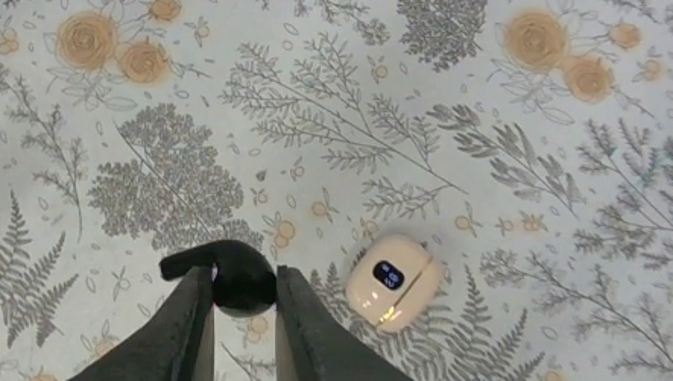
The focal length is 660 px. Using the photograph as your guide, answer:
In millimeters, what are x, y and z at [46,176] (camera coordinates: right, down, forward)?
(-184, -9, 396)

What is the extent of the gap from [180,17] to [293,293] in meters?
0.339

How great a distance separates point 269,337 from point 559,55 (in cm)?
25.6

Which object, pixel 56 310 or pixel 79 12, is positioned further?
pixel 79 12

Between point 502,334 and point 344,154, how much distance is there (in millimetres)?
145

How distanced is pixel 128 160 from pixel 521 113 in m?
0.250

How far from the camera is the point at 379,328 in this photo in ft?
1.322

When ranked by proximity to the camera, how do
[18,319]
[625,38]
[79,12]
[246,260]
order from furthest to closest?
[625,38], [79,12], [18,319], [246,260]

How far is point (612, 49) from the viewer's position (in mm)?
446

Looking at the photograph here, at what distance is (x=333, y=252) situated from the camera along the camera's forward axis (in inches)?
16.05

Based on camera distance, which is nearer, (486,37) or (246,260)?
(246,260)

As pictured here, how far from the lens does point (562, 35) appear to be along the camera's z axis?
444mm

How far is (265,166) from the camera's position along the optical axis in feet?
1.350

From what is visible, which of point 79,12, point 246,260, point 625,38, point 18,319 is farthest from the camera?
point 625,38

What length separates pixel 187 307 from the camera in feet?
0.371

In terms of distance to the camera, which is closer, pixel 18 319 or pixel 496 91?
pixel 18 319

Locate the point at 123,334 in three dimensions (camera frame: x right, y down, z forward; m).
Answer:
(-0.130, 0.088, 0.387)

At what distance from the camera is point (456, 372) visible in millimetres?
404

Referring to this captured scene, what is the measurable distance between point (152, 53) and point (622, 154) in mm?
303

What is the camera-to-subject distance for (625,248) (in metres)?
0.427

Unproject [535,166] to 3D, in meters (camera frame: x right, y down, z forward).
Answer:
(0.122, -0.015, 0.429)

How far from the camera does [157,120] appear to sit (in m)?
0.409

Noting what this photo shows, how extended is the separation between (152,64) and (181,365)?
0.357 metres
